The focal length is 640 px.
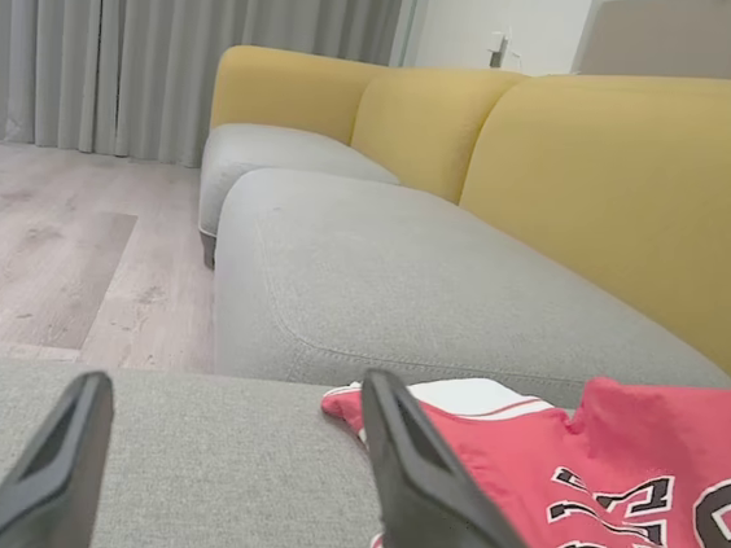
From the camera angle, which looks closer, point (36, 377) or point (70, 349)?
point (36, 377)

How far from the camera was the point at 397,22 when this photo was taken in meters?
3.603

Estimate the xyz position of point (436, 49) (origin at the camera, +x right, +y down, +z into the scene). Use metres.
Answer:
(0.290, -0.973, 2.993)

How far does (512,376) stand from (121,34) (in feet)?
10.654

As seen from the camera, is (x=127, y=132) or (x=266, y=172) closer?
(x=266, y=172)

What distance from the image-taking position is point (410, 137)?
2115 millimetres

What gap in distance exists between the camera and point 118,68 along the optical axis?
329.7 cm

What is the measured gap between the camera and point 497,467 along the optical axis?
36.8 cm

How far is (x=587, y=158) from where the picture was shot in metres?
1.265

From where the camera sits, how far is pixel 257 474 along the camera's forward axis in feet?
1.027

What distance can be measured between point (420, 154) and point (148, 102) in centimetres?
200.7

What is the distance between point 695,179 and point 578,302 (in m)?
0.275

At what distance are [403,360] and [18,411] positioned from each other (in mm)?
400

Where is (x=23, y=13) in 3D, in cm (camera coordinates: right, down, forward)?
(-173.5, -135.6, 309.8)

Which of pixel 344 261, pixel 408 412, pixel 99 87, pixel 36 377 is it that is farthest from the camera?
pixel 99 87

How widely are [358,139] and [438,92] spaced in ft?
2.502

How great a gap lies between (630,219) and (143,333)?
0.931 m

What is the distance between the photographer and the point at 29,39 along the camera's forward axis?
3.137m

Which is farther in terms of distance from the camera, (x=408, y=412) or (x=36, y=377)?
(x=36, y=377)

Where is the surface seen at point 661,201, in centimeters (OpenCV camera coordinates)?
(43.0, -10.3, 105.3)

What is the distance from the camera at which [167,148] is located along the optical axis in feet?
11.411

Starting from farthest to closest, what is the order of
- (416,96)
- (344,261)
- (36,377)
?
(416,96) → (344,261) → (36,377)

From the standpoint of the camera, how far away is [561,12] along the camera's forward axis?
6.685 ft
